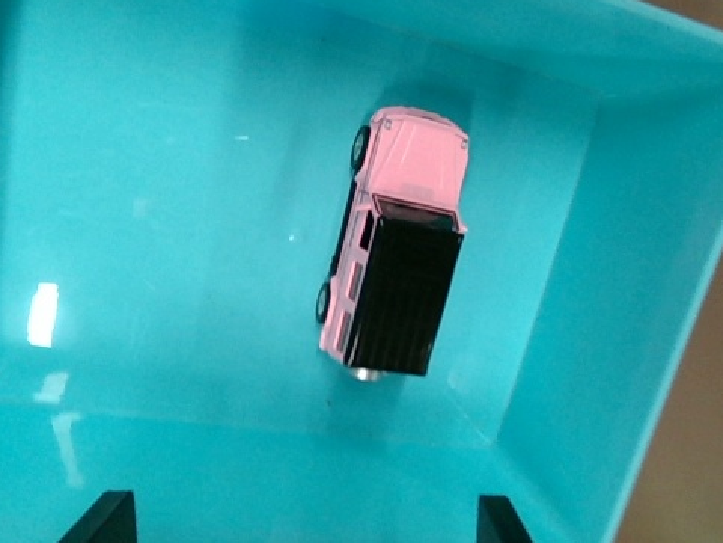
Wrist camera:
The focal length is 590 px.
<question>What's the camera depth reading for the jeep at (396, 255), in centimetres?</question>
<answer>26.8 cm</answer>
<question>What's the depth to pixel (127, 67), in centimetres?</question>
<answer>26.5 cm</answer>
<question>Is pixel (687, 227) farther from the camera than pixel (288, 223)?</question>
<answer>No</answer>
